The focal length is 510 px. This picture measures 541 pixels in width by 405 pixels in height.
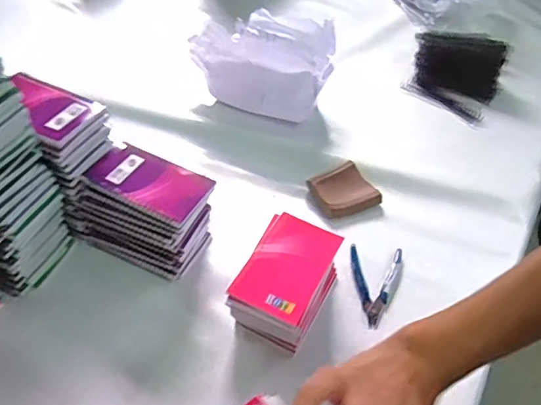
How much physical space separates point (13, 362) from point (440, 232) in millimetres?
579

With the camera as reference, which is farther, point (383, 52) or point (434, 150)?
point (383, 52)

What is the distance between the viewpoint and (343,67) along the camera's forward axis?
120.8cm

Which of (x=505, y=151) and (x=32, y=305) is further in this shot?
(x=505, y=151)

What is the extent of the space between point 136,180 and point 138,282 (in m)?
0.132

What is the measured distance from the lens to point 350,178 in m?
0.802

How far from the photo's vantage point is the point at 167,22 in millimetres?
1275

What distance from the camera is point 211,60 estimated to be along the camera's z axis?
2.902ft

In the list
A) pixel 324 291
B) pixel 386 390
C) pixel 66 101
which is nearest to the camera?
pixel 386 390

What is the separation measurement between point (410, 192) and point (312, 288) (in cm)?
31.8

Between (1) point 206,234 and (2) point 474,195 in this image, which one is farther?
(2) point 474,195

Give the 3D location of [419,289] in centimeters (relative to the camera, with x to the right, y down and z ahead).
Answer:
(20.0, 11.7, 68.3)

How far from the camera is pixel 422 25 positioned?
4.030 feet

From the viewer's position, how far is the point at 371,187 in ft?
2.600

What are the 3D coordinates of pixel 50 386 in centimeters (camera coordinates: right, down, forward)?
(-23.6, 19.8, 54.8)

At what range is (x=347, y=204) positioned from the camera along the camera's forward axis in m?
0.766

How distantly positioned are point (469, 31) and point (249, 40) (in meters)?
0.659

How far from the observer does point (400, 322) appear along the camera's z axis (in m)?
0.643

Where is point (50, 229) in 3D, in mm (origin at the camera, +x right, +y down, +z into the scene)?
(-278, 34, 645)

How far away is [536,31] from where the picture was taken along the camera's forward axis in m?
1.255

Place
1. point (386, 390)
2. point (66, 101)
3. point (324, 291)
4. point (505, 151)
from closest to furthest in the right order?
point (386, 390) → point (324, 291) → point (66, 101) → point (505, 151)

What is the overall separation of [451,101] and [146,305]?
71.1 cm

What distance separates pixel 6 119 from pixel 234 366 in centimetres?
36.3
